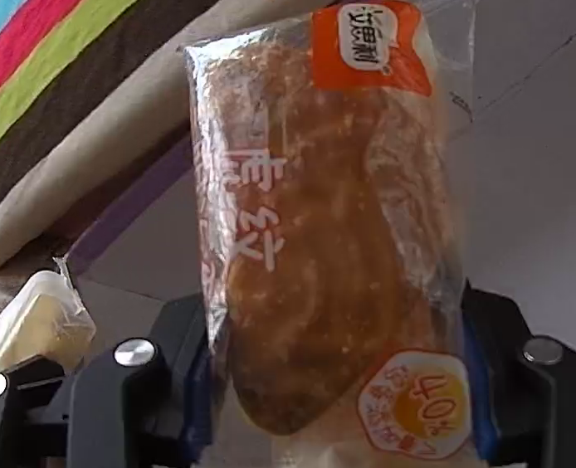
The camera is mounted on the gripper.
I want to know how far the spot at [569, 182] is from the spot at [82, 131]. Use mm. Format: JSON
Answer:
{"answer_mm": 224}
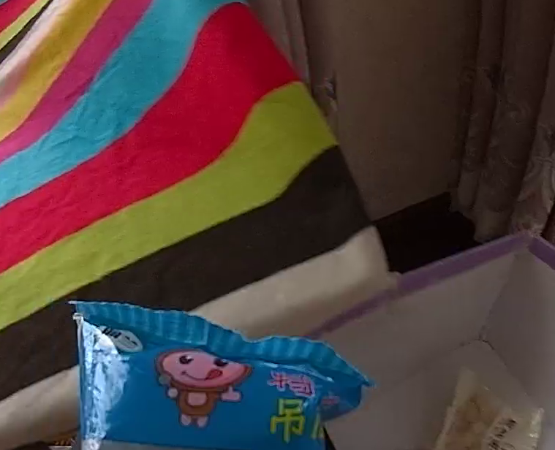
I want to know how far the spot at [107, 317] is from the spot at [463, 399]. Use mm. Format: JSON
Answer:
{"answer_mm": 251}
